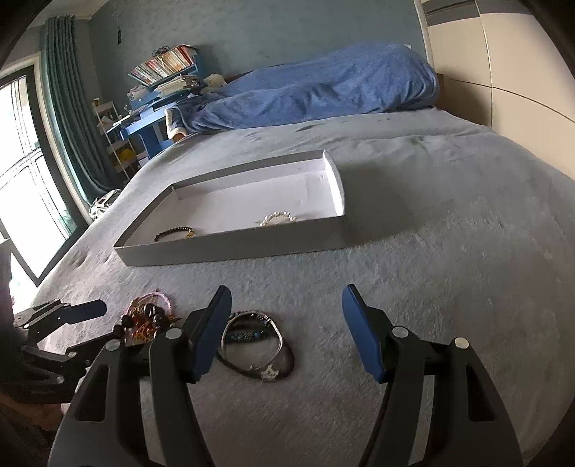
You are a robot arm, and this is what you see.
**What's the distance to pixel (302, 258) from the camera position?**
Around 8.0 in.

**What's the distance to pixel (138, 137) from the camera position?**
Around 68.0 in.

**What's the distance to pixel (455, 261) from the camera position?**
Around 6.0 in.

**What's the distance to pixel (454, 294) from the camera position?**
Around 5.0 in.

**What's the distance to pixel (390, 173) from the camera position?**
Around 11.9 in.

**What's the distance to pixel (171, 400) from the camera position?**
Around 1.7 in.

